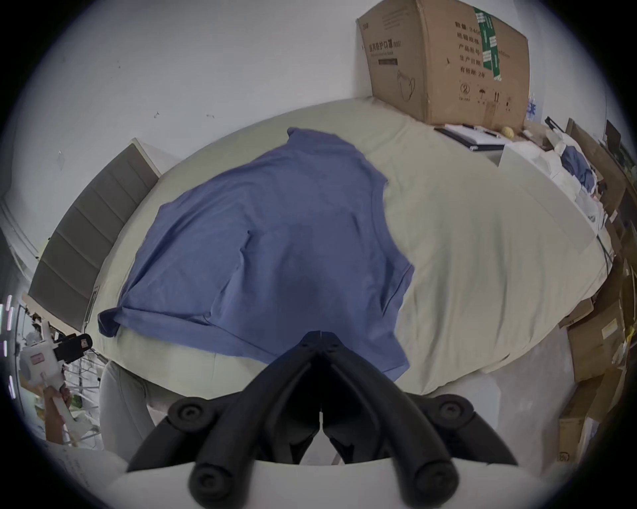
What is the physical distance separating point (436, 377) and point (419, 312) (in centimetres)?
7.0

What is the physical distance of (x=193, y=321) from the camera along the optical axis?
0.226 meters

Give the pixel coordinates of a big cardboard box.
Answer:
(444,62)

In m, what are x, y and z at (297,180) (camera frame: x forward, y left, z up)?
(0.353, 0.042, 0.148)

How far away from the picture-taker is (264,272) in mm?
242

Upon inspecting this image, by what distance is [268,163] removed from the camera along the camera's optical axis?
430mm

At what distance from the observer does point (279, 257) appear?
25.1cm

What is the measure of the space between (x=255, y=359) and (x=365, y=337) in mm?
124

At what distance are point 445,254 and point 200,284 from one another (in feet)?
1.150

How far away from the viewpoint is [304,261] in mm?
238

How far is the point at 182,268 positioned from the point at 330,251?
273 millimetres

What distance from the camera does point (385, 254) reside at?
0.718ft

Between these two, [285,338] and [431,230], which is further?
[431,230]

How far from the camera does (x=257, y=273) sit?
9.61 inches

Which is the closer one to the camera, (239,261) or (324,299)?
(324,299)

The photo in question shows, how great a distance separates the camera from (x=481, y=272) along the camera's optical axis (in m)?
0.173

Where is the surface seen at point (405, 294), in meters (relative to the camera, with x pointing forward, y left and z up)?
(0.186, -0.094, -0.043)

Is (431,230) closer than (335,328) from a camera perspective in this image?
No

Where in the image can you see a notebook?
[472, 139]
